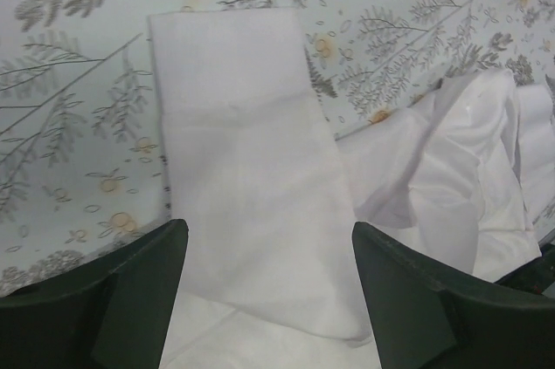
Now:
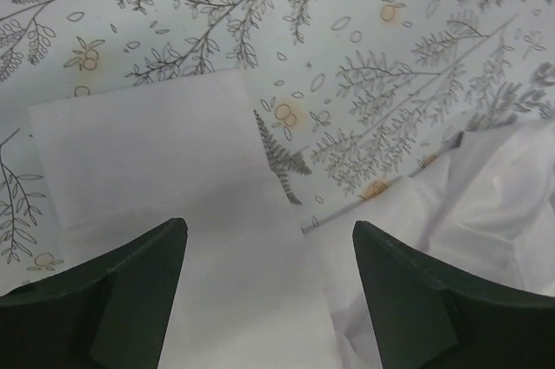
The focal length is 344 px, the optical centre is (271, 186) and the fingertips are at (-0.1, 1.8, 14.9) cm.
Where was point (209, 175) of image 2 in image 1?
[269, 88]
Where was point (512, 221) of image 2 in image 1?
[478, 138]
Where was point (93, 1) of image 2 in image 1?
out of view
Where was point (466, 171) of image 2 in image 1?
[446, 101]
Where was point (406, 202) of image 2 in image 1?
[404, 124]
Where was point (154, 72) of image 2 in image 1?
[237, 3]
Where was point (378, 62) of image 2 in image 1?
[386, 16]
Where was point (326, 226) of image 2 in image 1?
[345, 140]
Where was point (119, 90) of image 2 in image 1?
[212, 12]
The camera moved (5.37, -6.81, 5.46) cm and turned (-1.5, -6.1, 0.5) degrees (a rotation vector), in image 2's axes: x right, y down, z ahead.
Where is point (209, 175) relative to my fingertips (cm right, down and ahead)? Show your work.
In image 1: (269, 88)
Lens distortion: small
With the camera's turn undone = (269, 88) rotated by (1.5, 6.1, -0.5) degrees = (305, 78)
Parallax in y = 78 - 175 = -97 px
Pixels from centre = 78 - 186 = -108 px
Depth = (focal length * move down - pixels from centre * move ahead) / parallax = (344 * (-6.81) - (-108) * 5.46) / (-97) = (-2342.64 - (-589.68)) / (-97) = -1752.96 / (-97) = 18.1 cm
Right of the camera = (x - centre x) * depth / focal length = (209 - 271) * 18.1 / 344 = -3.3 cm
Down from the camera = (y - centre y) * depth / focal length = (175 - 186) * 18.1 / 344 = -0.6 cm
From the fingertips = (right, down, depth) - fingertips = (-3.3, -0.6, 18.1) - (-0.1, 1.8, 14.9) = (-3.2, -2.4, 3.2) cm
Between the fingers? no
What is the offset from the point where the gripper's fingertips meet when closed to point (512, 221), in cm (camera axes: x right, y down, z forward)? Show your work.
In image 1: (478, 138)
Lens distortion: small
With the camera's turn undone = (478, 138) rotated by (1.5, 6.1, -0.5) degrees = (532, 123)
Parallax in y = 123 - 221 = -98 px
Pixels from centre = 123 - 186 = -63 px
Depth = (focal length * move down - pixels from centre * move ahead) / parallax = (344 * (-6.81) - (-63) * 5.46) / (-98) = (-2342.64 - (-343.98)) / (-98) = -1998.66 / (-98) = 20.4 cm
Right of the camera ≈ 14.5 cm
Down from the camera ≈ 2.1 cm
From the fingertips = (right, down, depth) - fingertips = (14.5, 2.1, 20.4) - (-0.1, 1.8, 14.9) = (14.6, 0.3, 5.5) cm
Between the fingers? no
